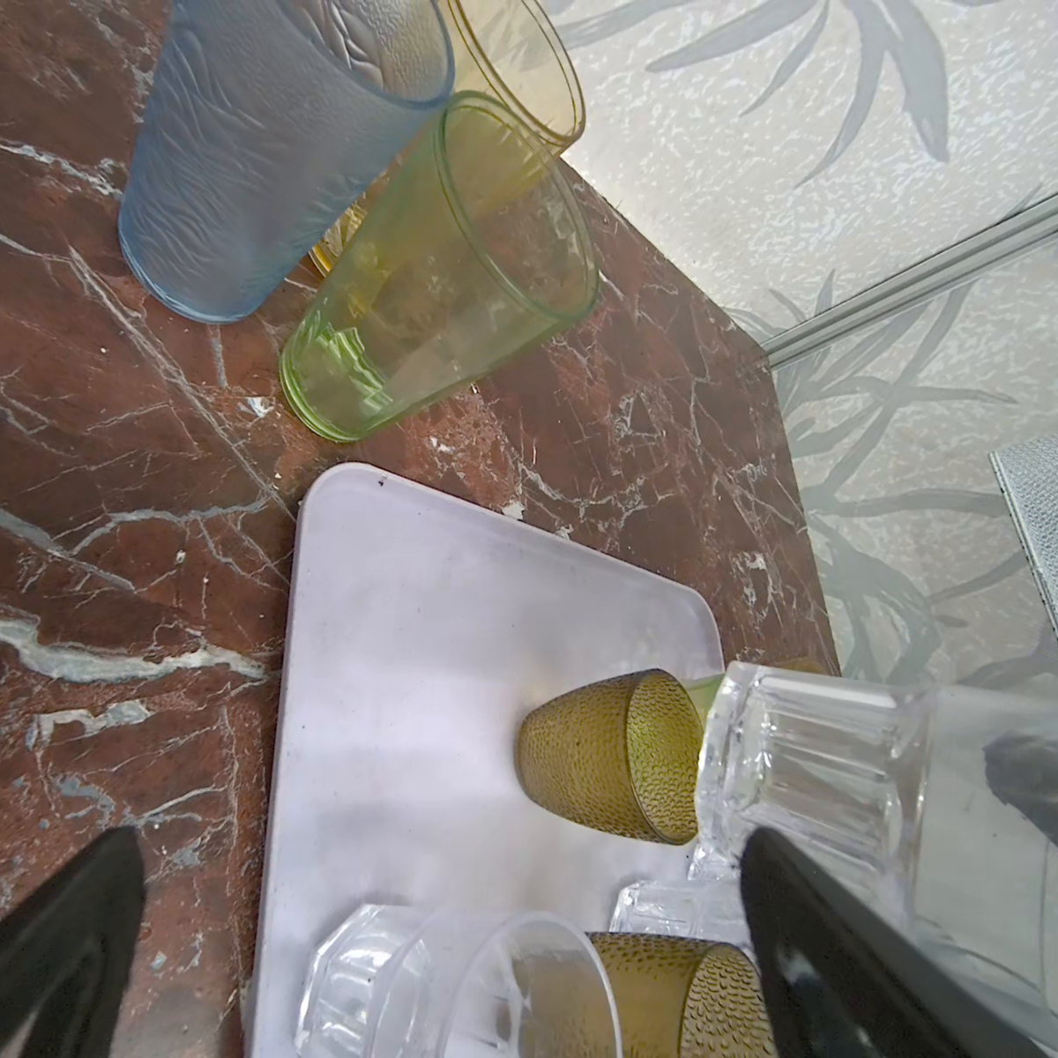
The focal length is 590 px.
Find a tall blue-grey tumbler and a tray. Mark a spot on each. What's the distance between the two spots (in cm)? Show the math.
Tall blue-grey tumbler: at (294, 93), depth: about 17.2 cm
Tray: at (453, 614), depth: about 32.3 cm
Gap in the image plane: about 16.9 cm
Depth gap = 32.3 - 17.2 = 15.1 cm
Total distance = sqrt(gap in the image plane^2 + depth gap^2) = sqrt(16.9^2 + 15.1^2) = 22.7 cm
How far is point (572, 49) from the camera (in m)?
0.525
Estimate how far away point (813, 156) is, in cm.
62.7
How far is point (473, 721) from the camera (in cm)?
31.2
